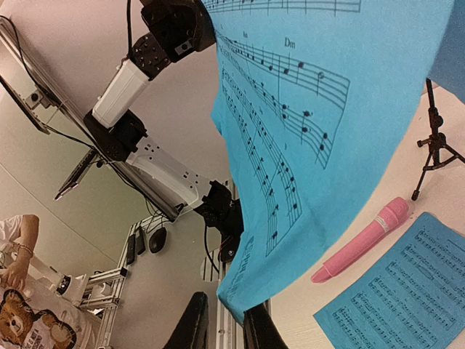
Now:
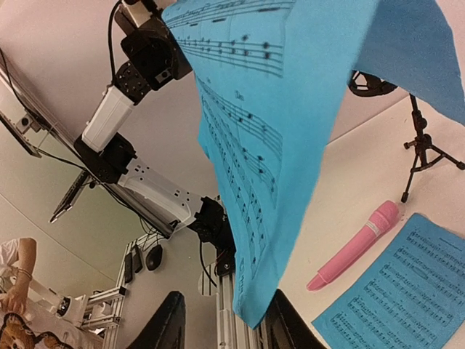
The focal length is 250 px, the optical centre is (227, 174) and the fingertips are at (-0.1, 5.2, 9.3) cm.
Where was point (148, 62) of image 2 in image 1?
[168, 33]
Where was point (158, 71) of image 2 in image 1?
[178, 43]
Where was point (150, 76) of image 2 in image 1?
[170, 48]
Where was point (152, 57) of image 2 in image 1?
[173, 27]
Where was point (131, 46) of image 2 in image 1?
[151, 14]
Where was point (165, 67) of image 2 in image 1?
[186, 38]
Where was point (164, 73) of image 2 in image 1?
[184, 45]
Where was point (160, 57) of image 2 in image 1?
[182, 27]
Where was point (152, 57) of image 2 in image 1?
[173, 27]
